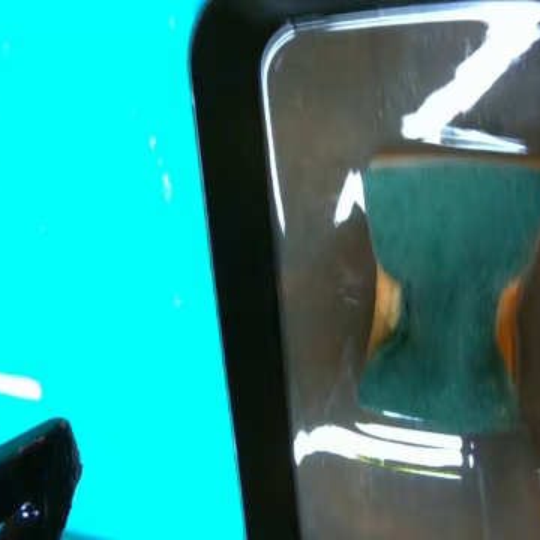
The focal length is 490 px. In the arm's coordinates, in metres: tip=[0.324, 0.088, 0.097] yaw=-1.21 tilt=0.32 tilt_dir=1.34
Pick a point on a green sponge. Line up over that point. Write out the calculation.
Green sponge: pixel (455, 293)
Going straight down, the gripper lands at: (372, 308)
Offset right in the image ≈ 0.027 m
Offset up in the image ≈ 0.011 m
Image right, in the arm's axes = (cos(yaw), sin(yaw)) = (cos(-1.21), sin(-1.21)) = (0.353, -0.936)
Image up, in the arm's axes = (-sin(yaw), cos(yaw)) = (0.936, 0.353)
Move = offset right × image right + offset up × image up = 0.027 × (0.353, -0.936) + 0.011 × (0.936, 0.353) = (0.020, -0.021) m
Goal = tip + move = (0.324, 0.088) + (0.020, -0.021) = (0.344, 0.067) m
Distance to move = √(0.020² + (-0.021)²) = 0.029 m
Lined up before moving (within 0.02 m)? 0.029 ≥ 0.02, so no
